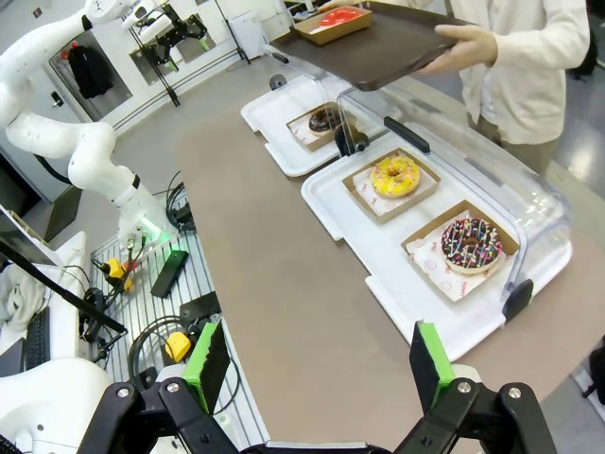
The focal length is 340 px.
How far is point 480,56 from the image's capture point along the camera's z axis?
1.315 feet

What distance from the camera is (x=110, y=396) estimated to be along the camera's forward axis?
3.43 inches

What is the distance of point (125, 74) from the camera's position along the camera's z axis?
3.461 meters

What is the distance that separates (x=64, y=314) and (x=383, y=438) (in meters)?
1.026

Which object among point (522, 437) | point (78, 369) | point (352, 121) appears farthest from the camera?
point (352, 121)

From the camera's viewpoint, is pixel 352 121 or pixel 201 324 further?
pixel 201 324

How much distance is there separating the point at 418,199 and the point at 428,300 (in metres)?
0.196

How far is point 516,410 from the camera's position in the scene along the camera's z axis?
7.6 centimetres

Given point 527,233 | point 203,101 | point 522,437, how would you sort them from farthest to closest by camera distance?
point 203,101 > point 527,233 > point 522,437

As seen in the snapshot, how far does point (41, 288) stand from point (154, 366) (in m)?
0.669

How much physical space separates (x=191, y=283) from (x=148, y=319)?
15.9cm

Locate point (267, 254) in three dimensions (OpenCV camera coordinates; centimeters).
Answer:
(-6.7, 3.7, 65.2)

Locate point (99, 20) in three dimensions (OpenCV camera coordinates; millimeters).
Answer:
(-472, -499, 582)

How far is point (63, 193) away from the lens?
142.60 inches

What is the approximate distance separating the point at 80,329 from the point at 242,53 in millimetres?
3878

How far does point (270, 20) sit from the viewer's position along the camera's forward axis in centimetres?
372.9

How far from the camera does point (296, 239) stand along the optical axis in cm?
64.9

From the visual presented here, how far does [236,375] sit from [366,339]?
33.2cm

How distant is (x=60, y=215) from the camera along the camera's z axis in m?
3.250

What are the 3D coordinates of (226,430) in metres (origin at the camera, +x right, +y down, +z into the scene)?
(-0.154, 0.392, 0.600)

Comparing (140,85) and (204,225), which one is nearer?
(204,225)

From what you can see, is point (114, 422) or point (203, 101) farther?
point (203, 101)

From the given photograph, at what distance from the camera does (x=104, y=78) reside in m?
3.243
